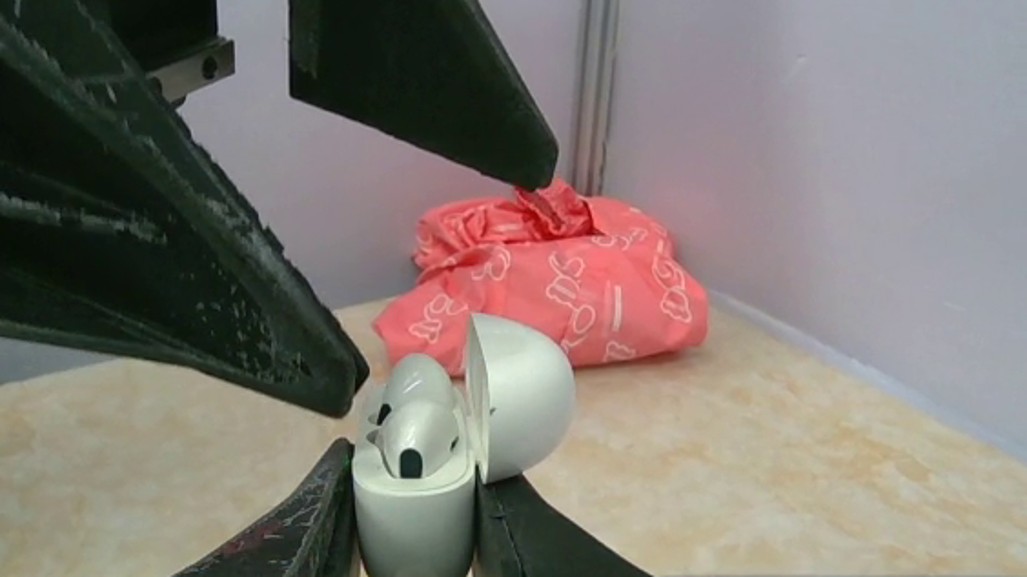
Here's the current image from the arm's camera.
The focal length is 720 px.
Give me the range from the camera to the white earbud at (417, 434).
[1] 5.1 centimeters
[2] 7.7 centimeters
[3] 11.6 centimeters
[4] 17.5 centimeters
3
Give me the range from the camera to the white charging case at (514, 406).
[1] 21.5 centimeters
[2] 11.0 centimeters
2
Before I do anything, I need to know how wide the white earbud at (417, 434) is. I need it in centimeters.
1.3 centimeters
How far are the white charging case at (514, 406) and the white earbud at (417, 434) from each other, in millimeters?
17 millimeters
